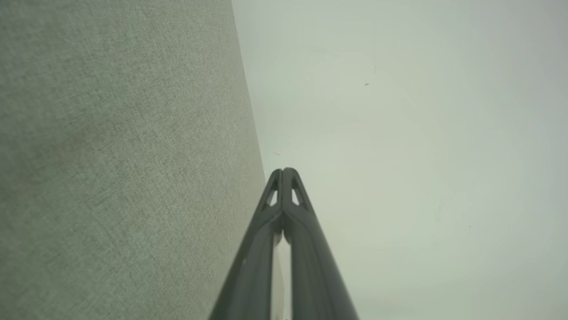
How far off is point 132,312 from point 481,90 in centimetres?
68.4

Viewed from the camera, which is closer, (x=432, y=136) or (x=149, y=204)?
(x=149, y=204)

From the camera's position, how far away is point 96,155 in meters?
0.130

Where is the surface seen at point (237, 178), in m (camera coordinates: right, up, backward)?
(-0.070, -0.028, -0.350)

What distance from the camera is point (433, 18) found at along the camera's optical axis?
45.7cm

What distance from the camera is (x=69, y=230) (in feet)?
0.375

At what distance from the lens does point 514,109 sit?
49.4cm

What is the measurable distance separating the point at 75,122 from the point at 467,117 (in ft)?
2.190

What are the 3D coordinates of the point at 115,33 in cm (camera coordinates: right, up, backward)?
(-11.0, 8.2, -14.5)

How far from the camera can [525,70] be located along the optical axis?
0.457 metres

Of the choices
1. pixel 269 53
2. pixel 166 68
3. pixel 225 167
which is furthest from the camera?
pixel 269 53

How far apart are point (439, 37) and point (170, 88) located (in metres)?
0.530

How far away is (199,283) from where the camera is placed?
0.225 m

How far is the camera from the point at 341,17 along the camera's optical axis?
1.634 feet

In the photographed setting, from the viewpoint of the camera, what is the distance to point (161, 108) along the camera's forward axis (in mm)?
185

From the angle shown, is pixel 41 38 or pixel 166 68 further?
pixel 166 68

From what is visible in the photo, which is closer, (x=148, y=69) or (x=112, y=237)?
(x=112, y=237)

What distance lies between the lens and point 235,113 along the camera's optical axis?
0.365m

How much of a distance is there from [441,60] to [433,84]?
5.0 cm

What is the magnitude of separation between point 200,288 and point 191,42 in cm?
25.7

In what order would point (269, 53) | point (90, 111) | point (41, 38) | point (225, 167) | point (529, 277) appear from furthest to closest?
1. point (529, 277)
2. point (269, 53)
3. point (225, 167)
4. point (90, 111)
5. point (41, 38)

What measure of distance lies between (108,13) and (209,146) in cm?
14.8

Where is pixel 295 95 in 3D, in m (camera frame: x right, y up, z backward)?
(0.029, 0.157, -0.562)
